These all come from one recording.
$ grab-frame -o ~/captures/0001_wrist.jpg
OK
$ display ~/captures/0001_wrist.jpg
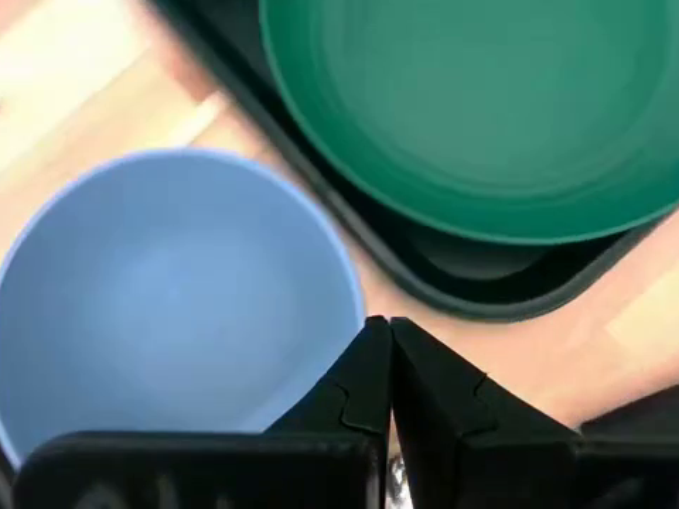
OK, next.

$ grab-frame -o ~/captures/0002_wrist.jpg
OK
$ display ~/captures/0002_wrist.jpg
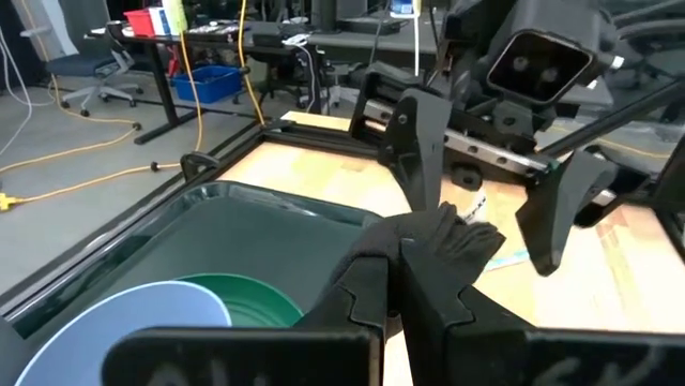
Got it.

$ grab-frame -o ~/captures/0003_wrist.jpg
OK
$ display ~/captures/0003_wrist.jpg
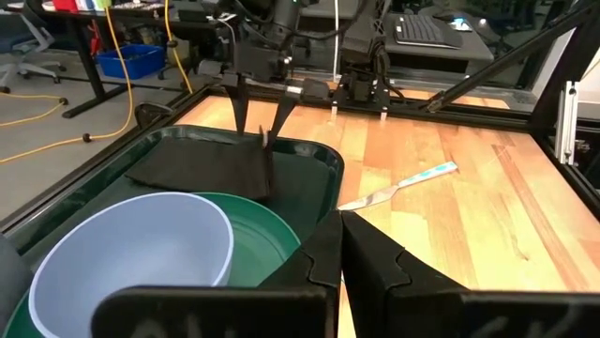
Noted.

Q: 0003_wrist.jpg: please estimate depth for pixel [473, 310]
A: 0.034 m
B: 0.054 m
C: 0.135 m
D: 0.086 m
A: A
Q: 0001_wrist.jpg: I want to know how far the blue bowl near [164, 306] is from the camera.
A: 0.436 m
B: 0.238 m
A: B
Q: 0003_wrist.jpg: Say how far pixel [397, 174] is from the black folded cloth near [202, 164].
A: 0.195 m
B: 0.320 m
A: B
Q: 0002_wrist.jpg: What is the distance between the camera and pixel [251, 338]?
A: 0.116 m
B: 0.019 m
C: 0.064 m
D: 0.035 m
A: D
